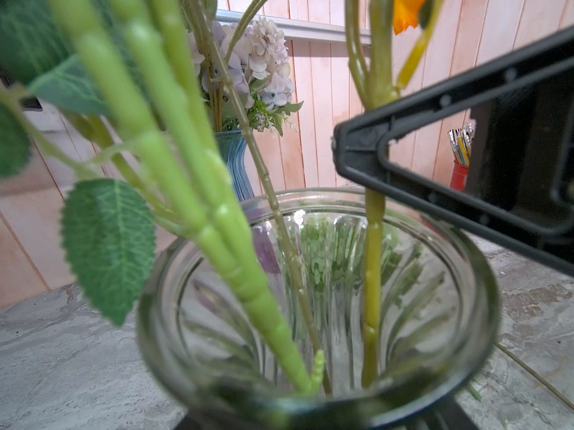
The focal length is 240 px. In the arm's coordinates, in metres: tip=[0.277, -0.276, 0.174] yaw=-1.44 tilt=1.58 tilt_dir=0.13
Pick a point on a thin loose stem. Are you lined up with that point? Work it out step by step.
Thin loose stem: at (544, 382)
Where the gripper would land if lowered vertically: below the image
Offset right in the image ≈ 0.211 m
Offset up in the image ≈ 0.086 m
Image right, in the arm's axes = (cos(yaw), sin(yaw)) = (cos(-1.44), sin(-1.44)) = (0.130, -0.991)
Image up, in the arm's axes = (-sin(yaw), cos(yaw)) = (0.991, 0.130)
Move = offset right × image right + offset up × image up = 0.211 × (0.130, -0.991) + 0.086 × (0.991, 0.130) = (0.113, -0.198) m
Target = tip + move = (0.277, -0.276) + (0.113, -0.198) = (0.390, -0.474) m
Length of the move = √(0.113² + (-0.198)²) = 0.228 m
Lined up (within 0.02 m)? 0.228 ≥ 0.02, so no
